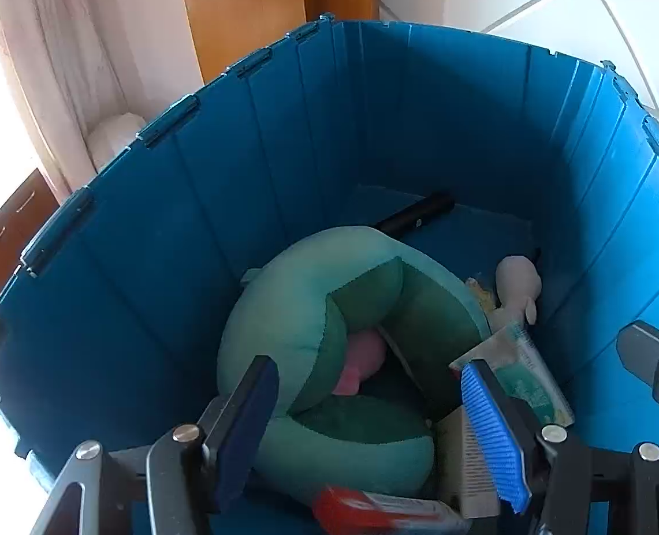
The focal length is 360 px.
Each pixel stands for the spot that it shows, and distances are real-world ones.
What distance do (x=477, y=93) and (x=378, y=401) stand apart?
413mm

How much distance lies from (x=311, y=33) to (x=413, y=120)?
0.672 ft

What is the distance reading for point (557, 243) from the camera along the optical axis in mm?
386

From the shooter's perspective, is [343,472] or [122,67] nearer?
[343,472]

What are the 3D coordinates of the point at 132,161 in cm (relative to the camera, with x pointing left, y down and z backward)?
(13.6, -7.1, -20.9)

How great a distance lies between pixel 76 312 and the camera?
0.184 m

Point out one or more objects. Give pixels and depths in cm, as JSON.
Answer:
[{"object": "pink toy", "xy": [362, 364], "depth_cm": 35.3}, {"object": "white box", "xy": [469, 465], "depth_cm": 24.6}, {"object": "blue bin", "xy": [96, 251], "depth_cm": 19.5}]

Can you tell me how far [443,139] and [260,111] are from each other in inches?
11.75

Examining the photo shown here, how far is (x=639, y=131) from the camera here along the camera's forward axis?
0.676ft

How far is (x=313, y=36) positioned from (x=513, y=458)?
17.72 inches

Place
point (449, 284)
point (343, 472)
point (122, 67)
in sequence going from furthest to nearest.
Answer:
point (122, 67) > point (449, 284) > point (343, 472)

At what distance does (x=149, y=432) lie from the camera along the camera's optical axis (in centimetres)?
24.7

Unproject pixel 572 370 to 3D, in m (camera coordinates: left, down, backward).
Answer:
(-0.220, 0.096, -0.261)

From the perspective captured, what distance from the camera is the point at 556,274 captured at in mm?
365

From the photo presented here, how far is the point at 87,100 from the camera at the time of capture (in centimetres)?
92.1

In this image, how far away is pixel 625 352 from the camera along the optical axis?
0.084 meters

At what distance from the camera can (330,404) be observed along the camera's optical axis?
0.274 metres

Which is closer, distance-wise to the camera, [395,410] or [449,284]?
[395,410]
